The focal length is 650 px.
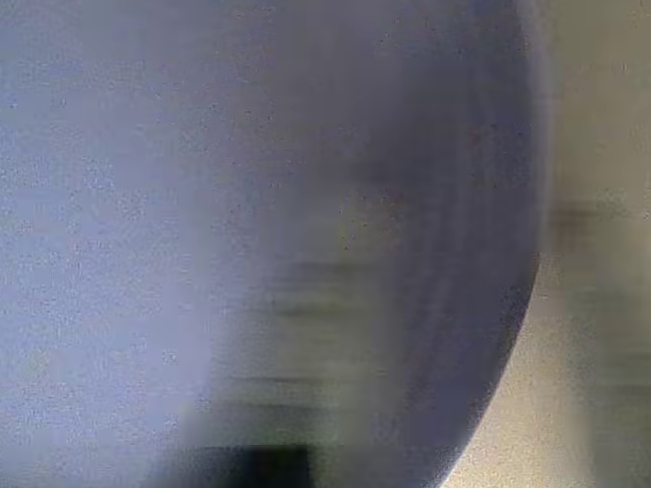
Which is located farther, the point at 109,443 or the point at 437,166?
the point at 109,443

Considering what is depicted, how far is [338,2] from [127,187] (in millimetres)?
66

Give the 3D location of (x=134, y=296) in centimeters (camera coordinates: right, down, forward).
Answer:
(-4.4, 1.2, 15.8)

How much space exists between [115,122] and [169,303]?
45 millimetres

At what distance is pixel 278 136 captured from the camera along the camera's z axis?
0.148m

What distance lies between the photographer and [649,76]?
0.131 metres

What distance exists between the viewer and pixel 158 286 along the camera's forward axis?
0.157 m

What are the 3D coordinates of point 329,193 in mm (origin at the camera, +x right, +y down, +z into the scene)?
(1, -11, 143)

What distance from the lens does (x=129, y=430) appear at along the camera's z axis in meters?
0.158

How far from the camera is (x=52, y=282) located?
16.3 cm

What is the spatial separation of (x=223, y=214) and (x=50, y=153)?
4.6 cm

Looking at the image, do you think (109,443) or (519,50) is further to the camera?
(109,443)

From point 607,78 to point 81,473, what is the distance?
0.496ft

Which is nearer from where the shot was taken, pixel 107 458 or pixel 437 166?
pixel 437 166

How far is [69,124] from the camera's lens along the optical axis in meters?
0.162

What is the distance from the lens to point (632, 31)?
5.23 inches

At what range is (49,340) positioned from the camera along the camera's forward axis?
0.163 m

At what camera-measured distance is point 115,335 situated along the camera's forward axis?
159 mm

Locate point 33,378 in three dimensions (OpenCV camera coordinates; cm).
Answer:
(-6.9, 3.2, 16.4)

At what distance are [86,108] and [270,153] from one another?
4.8cm

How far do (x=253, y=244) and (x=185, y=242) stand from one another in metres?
0.017
